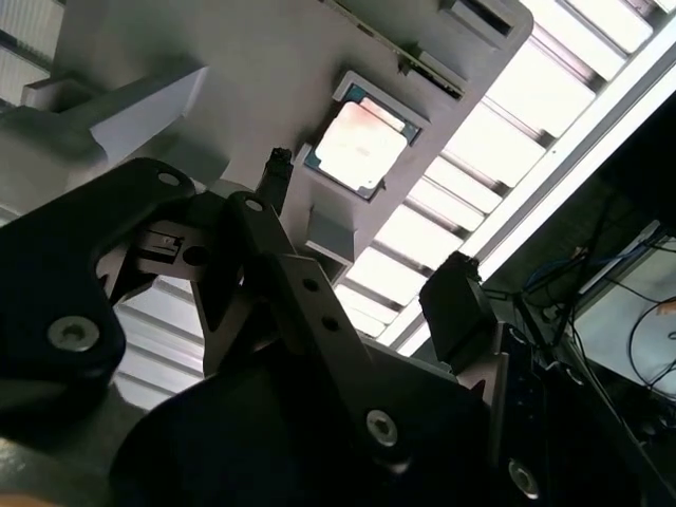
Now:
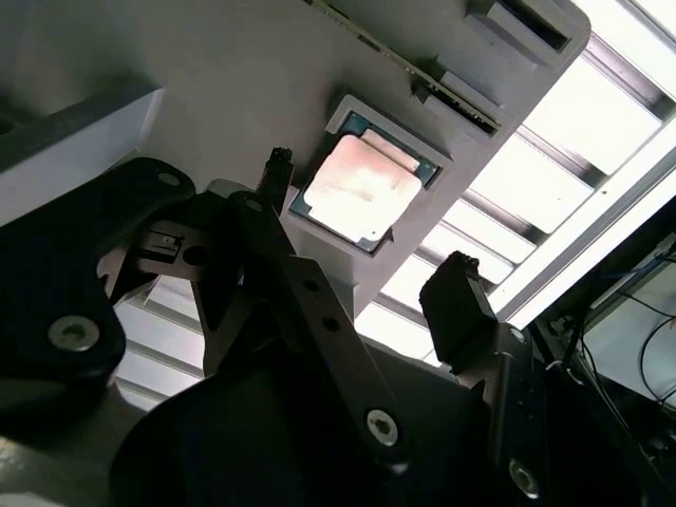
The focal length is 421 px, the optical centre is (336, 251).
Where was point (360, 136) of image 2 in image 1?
[359, 103]
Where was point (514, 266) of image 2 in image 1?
[485, 216]
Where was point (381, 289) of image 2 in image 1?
[377, 235]
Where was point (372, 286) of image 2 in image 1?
[369, 231]
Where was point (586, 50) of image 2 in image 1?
[534, 37]
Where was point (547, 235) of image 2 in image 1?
[511, 188]
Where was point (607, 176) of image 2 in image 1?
[556, 139]
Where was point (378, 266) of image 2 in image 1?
[374, 212]
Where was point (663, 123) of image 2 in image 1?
[596, 95]
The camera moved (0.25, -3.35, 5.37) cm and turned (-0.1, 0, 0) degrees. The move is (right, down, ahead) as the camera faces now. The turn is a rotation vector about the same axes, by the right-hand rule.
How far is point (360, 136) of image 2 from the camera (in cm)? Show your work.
Match in image 1: (359, 103)
Lens distortion: small
Corrected for the turn = (359, 103) rotated by (0.1, 0, 0) degrees = (359, 102)
Shift in y = 102 - 136 = -34 px
Pixels from centre = 102 - 251 = -149 px
Depth = (focal length × move down - pixels from centre × move ahead) / shift = (421 × (-3.35) - (-149) × 5.37) / (-34) = (-1410.35 - (-800.13)) / (-34) = -610.22 / (-34) = 17.9 cm
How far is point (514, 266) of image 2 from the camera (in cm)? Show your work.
Match in image 1: (485, 216)
Lens distortion: small
Corrected for the turn = (485, 216) rotated by (0.1, 0, 0) degrees = (485, 215)
Shift in y = 215 - 266 = -51 px
Pixels from centre = 215 - 251 = -36 px
Depth = (focal length × move down - pixels from centre × move ahead) / shift = (421 × (-3.35) - (-36) × 5.37) / (-51) = (-1410.35 - (-193.32)) / (-51) = -1217.03 / (-51) = 23.9 cm
